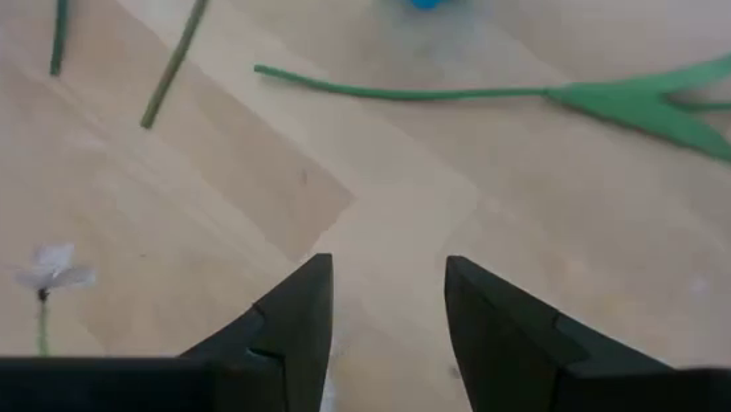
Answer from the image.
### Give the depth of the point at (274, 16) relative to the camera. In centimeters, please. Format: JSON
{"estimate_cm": 27.5}

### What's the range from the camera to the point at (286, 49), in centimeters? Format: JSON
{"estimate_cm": 26.6}

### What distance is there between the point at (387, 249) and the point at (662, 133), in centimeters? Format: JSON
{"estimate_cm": 16.4}

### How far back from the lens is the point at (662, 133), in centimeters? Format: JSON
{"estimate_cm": 23.5}

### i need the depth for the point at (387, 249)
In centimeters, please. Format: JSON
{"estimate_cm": 22.1}

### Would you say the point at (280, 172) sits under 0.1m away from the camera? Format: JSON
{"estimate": false}

